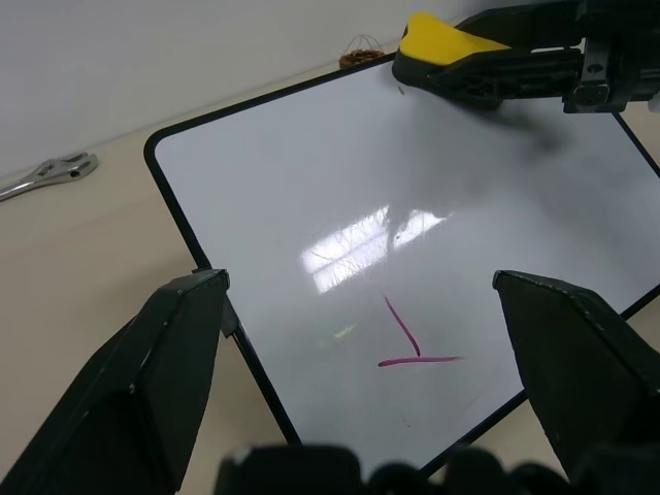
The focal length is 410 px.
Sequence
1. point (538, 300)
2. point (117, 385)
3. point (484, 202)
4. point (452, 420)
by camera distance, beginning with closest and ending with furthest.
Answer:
point (117, 385)
point (538, 300)
point (452, 420)
point (484, 202)

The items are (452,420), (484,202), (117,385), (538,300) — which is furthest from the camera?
(484,202)

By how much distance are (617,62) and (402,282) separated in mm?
147

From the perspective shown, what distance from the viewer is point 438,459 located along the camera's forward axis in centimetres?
18.2

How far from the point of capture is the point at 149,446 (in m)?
0.064

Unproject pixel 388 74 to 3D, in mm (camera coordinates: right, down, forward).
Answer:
(35, -105, 242)

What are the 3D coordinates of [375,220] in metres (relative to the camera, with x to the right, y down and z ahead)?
(0.024, -0.015, 0.211)

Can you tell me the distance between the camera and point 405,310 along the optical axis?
0.200 m

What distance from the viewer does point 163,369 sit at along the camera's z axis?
0.066 metres

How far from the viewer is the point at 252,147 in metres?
0.208

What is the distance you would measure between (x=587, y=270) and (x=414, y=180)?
115 mm

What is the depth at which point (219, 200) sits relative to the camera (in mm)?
196

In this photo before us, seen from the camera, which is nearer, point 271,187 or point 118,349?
point 118,349

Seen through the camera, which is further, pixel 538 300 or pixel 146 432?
pixel 538 300

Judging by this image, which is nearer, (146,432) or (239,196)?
(146,432)

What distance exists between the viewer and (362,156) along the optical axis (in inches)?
8.71

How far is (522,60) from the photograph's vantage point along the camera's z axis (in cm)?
19.8

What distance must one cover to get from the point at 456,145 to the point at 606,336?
18.9 cm

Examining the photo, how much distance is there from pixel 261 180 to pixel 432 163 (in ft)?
0.319

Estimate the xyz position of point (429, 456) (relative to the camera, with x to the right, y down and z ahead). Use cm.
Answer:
(4.5, 9.3, 18.1)

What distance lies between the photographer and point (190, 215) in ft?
0.625

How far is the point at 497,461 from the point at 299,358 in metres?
0.134

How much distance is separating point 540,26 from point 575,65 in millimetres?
42
